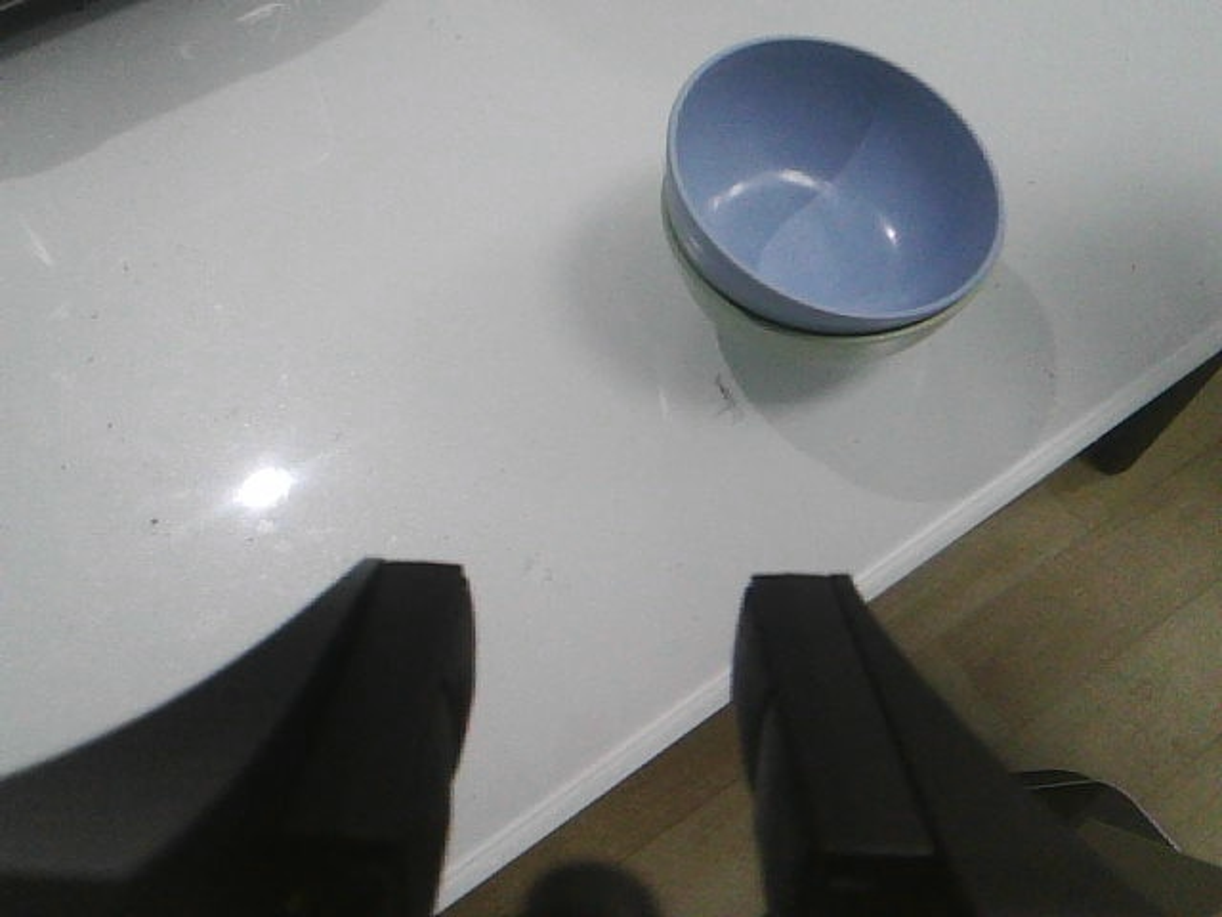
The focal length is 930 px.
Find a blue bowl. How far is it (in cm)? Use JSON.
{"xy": [833, 195], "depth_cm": 41.2}
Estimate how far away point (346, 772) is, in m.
0.081
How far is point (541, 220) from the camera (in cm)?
44.0
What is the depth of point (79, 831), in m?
0.064
